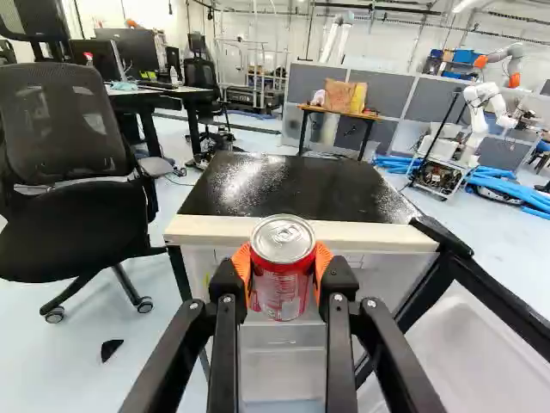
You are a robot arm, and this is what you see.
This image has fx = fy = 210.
the red can at (x=282, y=284) / the spot at pixel (x=499, y=231) distance:
2827 millimeters.
nearest to cam (the spot at pixel (x=499, y=231)|the red can at (x=282, y=284)):
The red can at (x=282, y=284).
depth to the spot at pixel (x=72, y=313):
933 millimeters.
the spot at pixel (x=454, y=291)-the spot at pixel (x=139, y=97) closer to camera:
The spot at pixel (x=454, y=291).
measured distance the spot at pixel (x=454, y=291) to the spot at pixel (x=139, y=97):
2208 millimeters.
the spot at pixel (x=55, y=237) camera distance:
663 millimeters.
